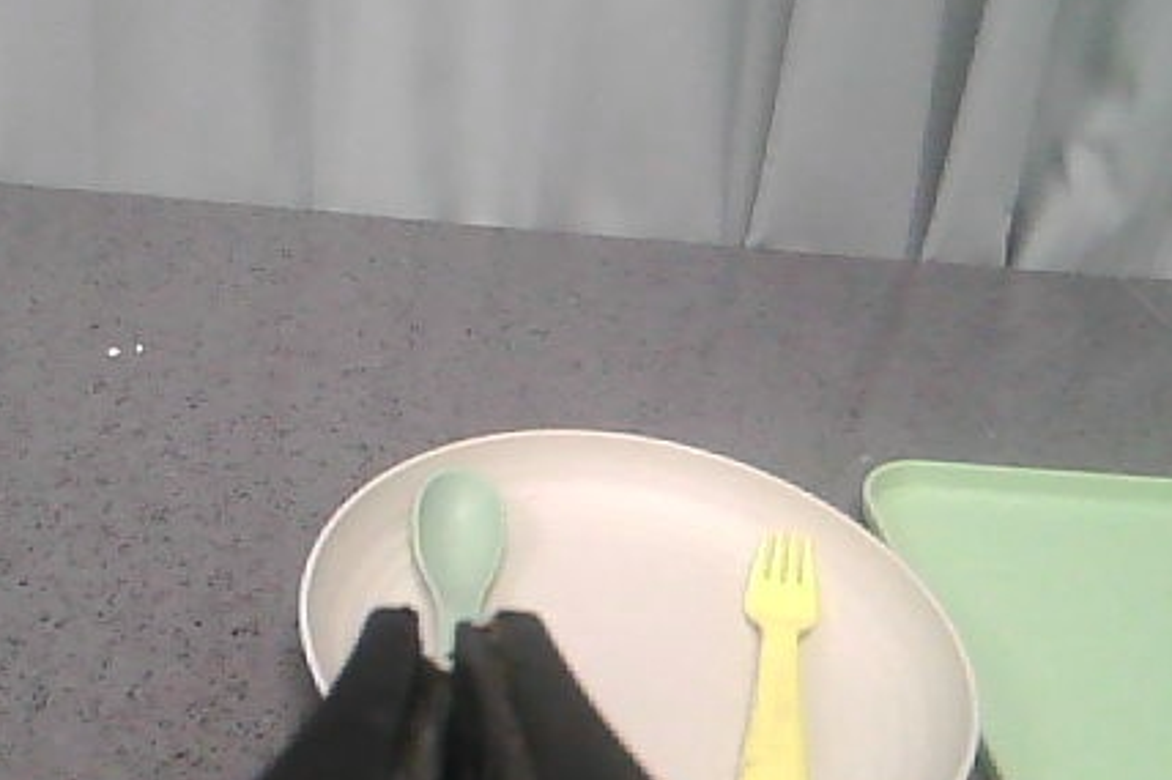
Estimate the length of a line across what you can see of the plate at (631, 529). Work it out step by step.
Real size ~ 22.3 cm
Edges: (350, 496), (968, 771)
Size in pixels = sqrt((968 - 350)**2 + (771 - 496)**2) = 676 px
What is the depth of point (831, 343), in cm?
70.6
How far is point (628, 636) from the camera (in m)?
0.48
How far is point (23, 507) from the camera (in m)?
0.52
